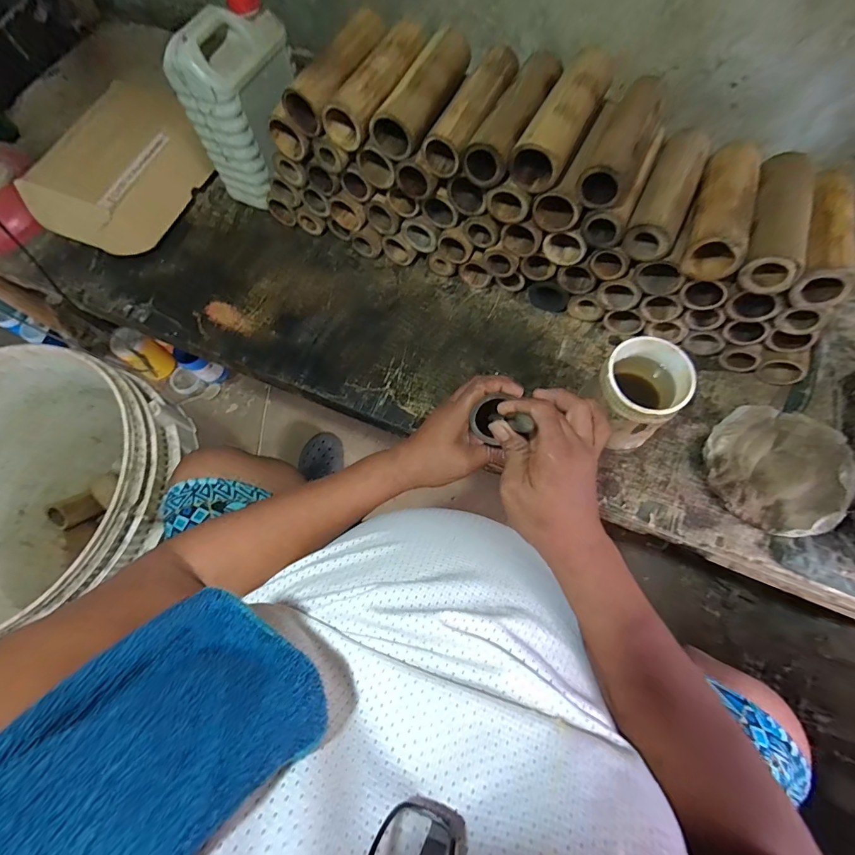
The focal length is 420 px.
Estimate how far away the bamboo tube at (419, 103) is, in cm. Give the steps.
Edge pixels: (460, 34), (381, 153)
True size ≈ 17.5 cm
Apparent size = sqrt((460 - 381)^2 + (153 - 34)^2) = 143 px
Distance = focal length * true size / apparent size = 420 * 17.5 / 143 = 51.4 cm
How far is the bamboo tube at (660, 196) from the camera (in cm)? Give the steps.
Edge pixels: (695, 130), (639, 261)
True size ≈ 17.1 cm
Apparent size = sqrt((695 - 639)^2 + (261 - 130)^2) = 142 px
Distance = focal length * true size / apparent size = 420 * 17.1 / 142 = 50.6 cm
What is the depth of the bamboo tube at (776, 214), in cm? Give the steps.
Edge pixels: (797, 152), (765, 294)
True size ≈ 16.5 cm
Apparent size = sqrt((797 - 765)^2 + (294 - 152)^2) = 146 px
Distance = focal length * true size / apparent size = 420 * 16.5 / 146 = 47.5 cm
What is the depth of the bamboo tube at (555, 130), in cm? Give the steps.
Edge pixels: (605, 52), (521, 187)
True size ≈ 18.2 cm
Apparent size = sqrt((605 - 521)^2 + (187 - 52)^2) = 159 px
Distance = focal length * true size / apparent size = 420 * 18.2 / 159 = 48.1 cm
